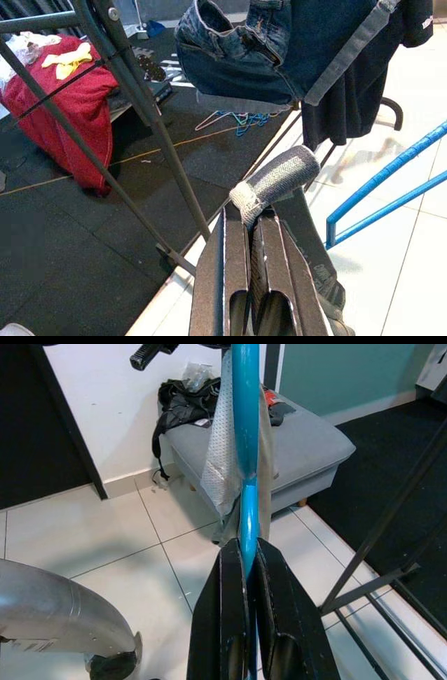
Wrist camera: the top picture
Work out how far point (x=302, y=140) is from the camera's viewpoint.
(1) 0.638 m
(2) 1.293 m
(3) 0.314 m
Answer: 2
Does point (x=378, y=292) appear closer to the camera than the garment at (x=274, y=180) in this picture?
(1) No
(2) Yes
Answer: 1
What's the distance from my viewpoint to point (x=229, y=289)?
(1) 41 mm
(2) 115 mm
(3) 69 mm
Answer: 3
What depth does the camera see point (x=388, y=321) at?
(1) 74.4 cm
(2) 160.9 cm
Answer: 1
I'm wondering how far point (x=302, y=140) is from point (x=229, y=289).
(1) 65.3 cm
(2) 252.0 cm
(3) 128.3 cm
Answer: 3
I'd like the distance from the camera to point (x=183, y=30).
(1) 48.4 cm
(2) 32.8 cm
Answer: 1
